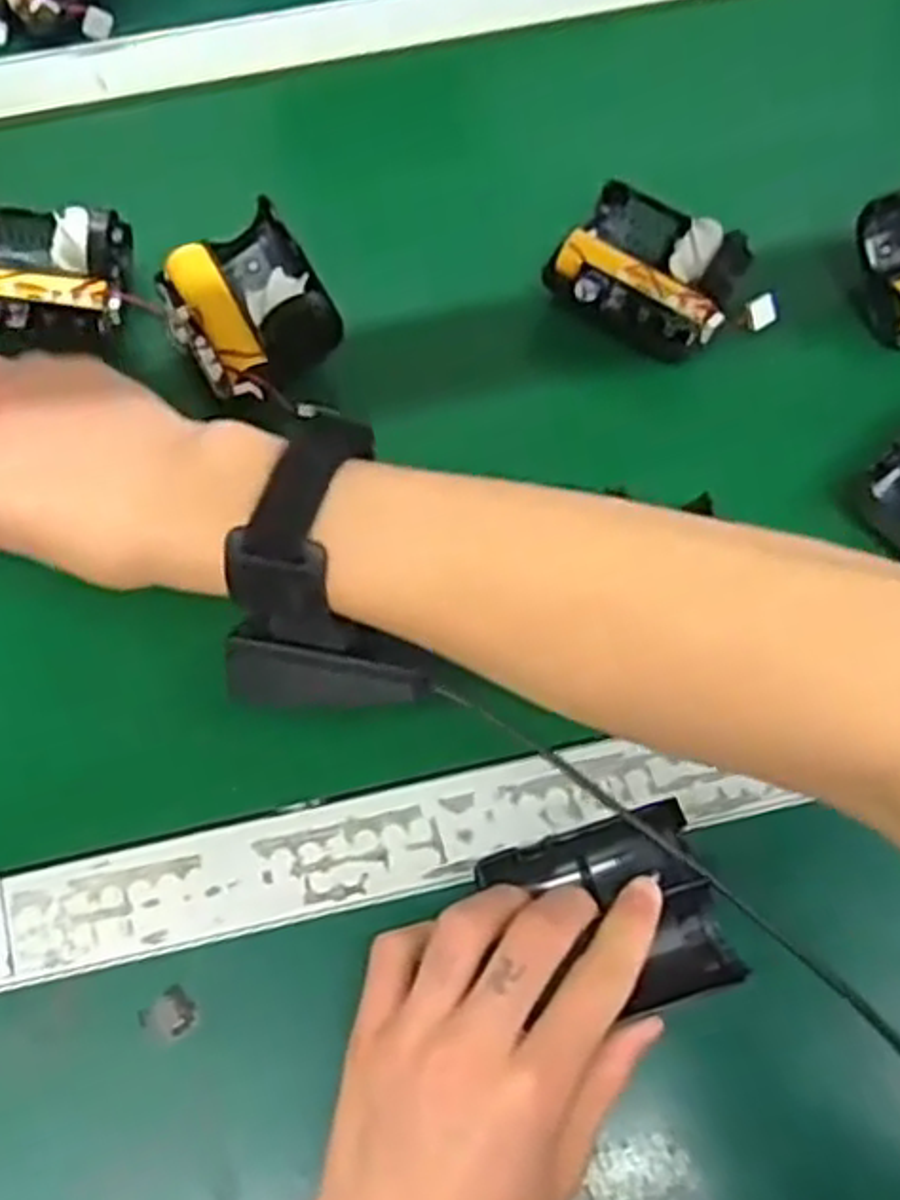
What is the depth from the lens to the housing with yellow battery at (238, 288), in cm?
48.8
